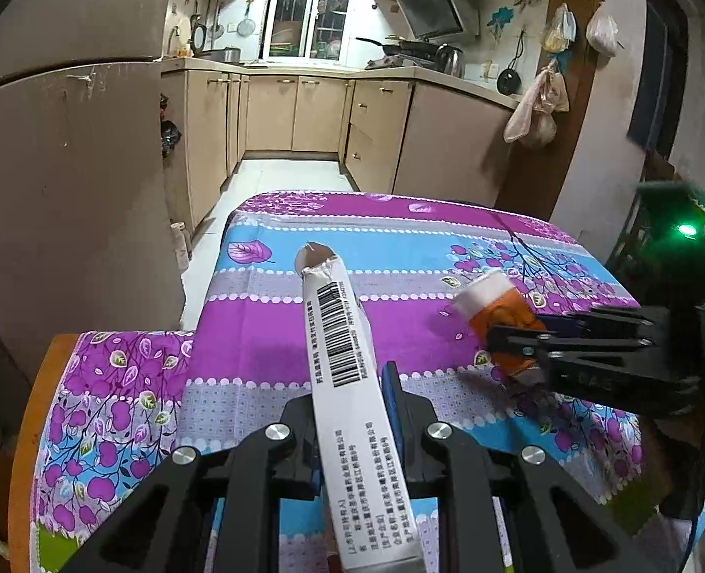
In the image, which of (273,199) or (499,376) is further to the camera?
(273,199)

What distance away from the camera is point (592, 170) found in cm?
89.9

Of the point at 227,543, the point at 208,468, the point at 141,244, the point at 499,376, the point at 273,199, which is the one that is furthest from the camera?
the point at 141,244

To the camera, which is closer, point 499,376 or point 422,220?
point 499,376

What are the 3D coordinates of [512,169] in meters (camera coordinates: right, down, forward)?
(0.690, -0.516, 1.138)

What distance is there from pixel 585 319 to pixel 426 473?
17.9cm

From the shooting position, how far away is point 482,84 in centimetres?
128.7

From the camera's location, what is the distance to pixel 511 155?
44.30 inches

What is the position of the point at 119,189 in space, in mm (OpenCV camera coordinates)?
(-430, -185, 425)

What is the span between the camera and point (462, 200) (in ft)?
4.101

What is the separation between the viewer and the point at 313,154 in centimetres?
244.3

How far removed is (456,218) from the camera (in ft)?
1.386

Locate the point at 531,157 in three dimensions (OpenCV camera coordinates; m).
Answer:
(0.721, -0.532, 1.012)

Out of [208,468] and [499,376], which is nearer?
[208,468]

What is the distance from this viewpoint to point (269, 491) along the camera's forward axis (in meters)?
0.056

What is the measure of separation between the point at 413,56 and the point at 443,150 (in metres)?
0.723

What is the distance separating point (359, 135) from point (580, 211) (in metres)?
1.296

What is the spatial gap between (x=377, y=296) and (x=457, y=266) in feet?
0.365

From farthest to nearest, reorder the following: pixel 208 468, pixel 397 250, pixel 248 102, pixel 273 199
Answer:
pixel 248 102, pixel 273 199, pixel 397 250, pixel 208 468

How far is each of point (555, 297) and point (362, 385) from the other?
1.048ft

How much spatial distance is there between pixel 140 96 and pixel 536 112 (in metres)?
1.190

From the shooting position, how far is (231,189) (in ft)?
5.774

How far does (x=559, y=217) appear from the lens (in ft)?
3.356
